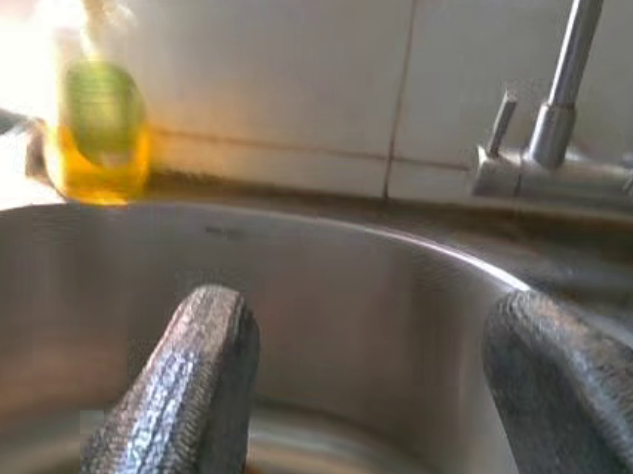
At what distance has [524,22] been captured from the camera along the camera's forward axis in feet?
1.43

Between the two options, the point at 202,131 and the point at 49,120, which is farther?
the point at 202,131

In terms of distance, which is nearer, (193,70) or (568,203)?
(568,203)

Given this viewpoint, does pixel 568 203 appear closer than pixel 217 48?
Yes

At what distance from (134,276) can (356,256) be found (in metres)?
0.17

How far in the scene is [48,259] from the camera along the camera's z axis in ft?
1.39

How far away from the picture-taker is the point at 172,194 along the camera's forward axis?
17.84 inches

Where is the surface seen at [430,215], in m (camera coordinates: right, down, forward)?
(0.089, -0.016, 0.471)

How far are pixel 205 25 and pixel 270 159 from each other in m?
0.11

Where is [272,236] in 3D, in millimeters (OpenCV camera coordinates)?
(-32, 0, 442)

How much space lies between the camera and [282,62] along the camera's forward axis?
45.3cm

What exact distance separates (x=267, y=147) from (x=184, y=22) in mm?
108

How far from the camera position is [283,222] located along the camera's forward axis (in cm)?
44.0

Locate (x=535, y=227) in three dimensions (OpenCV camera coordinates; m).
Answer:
(0.171, -0.007, 0.469)

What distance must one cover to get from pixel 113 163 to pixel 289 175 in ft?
0.45

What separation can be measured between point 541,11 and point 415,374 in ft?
0.90

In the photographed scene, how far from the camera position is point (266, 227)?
441 mm

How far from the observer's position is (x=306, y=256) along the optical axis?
44.4cm

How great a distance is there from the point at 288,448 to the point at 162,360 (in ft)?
1.42

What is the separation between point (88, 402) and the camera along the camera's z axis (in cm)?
46.0

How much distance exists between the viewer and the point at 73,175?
421 millimetres
